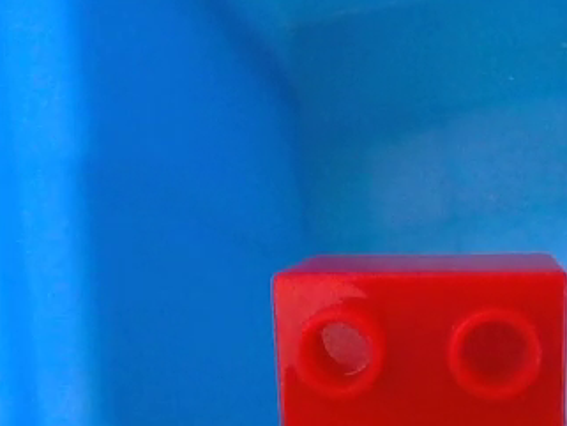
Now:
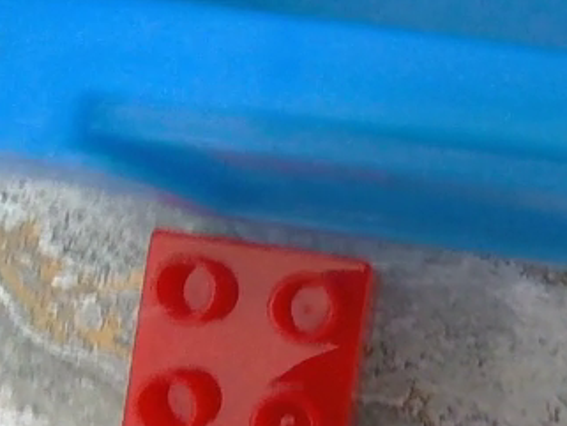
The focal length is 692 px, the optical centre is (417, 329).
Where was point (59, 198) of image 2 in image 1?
out of view
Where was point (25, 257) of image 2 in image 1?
out of view
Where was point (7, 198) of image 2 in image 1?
out of view
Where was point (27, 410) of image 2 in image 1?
out of view
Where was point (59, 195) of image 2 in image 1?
out of view
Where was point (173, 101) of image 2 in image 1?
out of view
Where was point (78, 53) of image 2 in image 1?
out of view
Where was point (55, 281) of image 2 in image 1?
out of view
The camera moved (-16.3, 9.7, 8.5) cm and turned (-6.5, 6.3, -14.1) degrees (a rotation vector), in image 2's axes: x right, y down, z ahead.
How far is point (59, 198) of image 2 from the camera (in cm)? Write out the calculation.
In image 1: out of view, so can't triangulate
Depth by eye ≈ 11.4 cm
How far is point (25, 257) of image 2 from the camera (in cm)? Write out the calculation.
In image 1: out of view, so can't triangulate
Depth by eye ≈ 11.5 cm
